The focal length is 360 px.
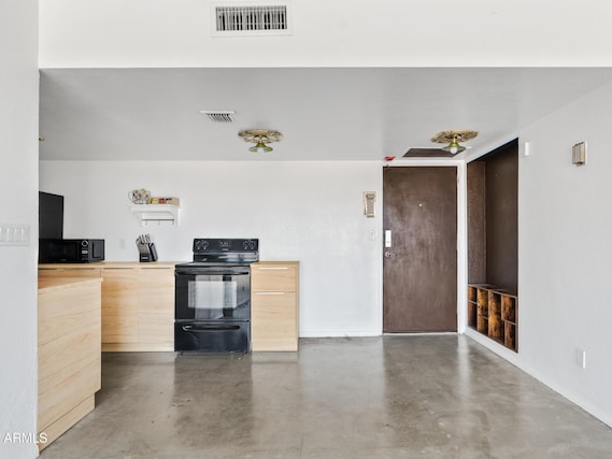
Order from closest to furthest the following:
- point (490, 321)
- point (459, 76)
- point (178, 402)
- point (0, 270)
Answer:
1. point (0, 270)
2. point (459, 76)
3. point (178, 402)
4. point (490, 321)

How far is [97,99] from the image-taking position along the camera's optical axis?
246 cm

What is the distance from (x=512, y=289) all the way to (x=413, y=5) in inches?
113

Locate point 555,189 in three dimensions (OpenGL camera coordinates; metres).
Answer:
(1.85, 0.29, -2.66)

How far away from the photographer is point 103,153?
404 cm

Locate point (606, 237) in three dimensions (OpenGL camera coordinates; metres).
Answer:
(1.82, -0.05, -2.17)

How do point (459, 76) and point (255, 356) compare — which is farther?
point (255, 356)

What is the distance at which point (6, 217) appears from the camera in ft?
5.67

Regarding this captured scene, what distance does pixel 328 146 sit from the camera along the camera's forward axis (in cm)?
370

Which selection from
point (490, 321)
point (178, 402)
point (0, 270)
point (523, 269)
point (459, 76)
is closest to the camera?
point (0, 270)

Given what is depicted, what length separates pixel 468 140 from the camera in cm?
345

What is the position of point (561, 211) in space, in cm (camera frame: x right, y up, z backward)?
(184, 13, -258)

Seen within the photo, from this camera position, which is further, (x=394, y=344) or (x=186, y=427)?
(x=394, y=344)

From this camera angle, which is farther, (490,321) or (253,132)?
(490,321)

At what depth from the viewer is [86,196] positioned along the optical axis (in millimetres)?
4368

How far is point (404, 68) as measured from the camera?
1.96 meters

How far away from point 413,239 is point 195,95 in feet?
9.83

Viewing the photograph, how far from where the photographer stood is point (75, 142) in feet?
11.8

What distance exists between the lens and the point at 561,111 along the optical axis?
257 cm

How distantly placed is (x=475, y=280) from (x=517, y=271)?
100 centimetres

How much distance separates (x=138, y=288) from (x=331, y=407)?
2305 mm

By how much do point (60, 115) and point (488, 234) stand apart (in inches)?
169

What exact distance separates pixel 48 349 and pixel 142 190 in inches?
102
